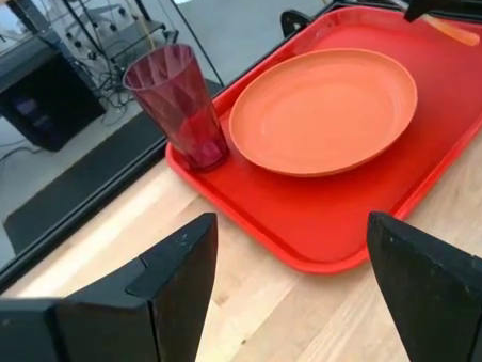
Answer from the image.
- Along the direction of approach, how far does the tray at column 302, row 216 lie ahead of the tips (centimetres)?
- 26.3 centimeters ahead.
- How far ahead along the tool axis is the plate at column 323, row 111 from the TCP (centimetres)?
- 40.3 centimeters or so.
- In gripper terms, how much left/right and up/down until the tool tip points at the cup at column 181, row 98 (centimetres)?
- Shift it 10.0 centimeters left and 0.0 centimeters up.
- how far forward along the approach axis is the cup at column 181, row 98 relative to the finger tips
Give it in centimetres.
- 30.6 centimeters from the fingertips.
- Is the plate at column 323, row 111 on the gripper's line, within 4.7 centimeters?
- No
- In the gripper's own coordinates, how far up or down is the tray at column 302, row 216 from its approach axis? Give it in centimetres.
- It's 12.8 centimeters down in the gripper's frame.
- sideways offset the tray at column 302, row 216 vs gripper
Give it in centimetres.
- Probably 3.9 centimeters right.
